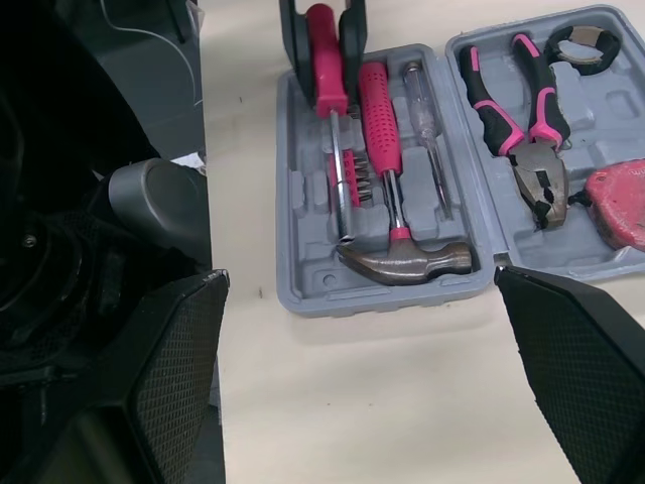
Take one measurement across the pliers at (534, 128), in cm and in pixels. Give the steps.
Real size ≈ 4.8 cm
Edge pixels: (487, 144), (564, 119)
Size in the image = sqrt((564 - 487)^2 + (144 - 119)^2) = 81 px
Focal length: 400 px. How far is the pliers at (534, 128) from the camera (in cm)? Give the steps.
Depth = focal length * real size / size in the image = 400 * 4.8 / 81 = 23.7 cm
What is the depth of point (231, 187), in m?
0.30
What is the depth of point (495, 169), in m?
0.24
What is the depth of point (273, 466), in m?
0.21
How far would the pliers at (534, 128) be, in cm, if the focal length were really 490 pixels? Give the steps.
Depth = focal length * real size / size in the image = 490 * 4.8 / 81 = 29.0 cm
